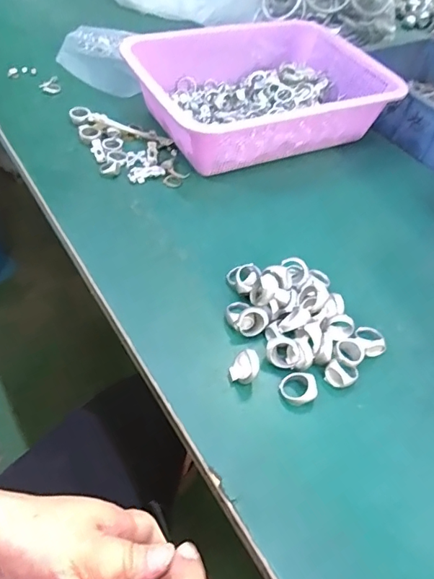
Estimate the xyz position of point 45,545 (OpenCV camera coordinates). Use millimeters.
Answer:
(-89, 132, 240)

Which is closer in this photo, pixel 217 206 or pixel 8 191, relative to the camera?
pixel 217 206

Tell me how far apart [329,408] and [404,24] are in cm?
84.7

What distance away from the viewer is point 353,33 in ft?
2.362

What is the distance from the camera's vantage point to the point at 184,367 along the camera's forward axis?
1.264 ft

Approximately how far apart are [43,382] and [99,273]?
802 millimetres

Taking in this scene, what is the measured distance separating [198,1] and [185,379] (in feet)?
2.503

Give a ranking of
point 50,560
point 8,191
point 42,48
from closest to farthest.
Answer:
1. point 50,560
2. point 42,48
3. point 8,191

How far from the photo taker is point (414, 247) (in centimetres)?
48.5

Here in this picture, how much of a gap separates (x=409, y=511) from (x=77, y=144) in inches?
19.19

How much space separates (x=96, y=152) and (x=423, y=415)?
42.9cm

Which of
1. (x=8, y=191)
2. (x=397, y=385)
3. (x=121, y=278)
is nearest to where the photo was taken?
(x=397, y=385)

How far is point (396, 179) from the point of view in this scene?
554 mm

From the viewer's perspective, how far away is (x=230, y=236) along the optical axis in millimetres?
469

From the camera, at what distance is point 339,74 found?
2.056ft

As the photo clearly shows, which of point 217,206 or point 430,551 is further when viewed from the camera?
point 217,206

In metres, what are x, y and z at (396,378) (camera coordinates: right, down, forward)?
(0.148, 0.073, 0.382)

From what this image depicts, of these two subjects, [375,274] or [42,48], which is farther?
[42,48]

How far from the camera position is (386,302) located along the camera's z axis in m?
0.437

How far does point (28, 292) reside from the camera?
1.245 meters

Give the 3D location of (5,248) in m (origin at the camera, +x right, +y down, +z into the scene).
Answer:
(-0.594, -0.114, 1.301)

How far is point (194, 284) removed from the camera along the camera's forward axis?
0.432m
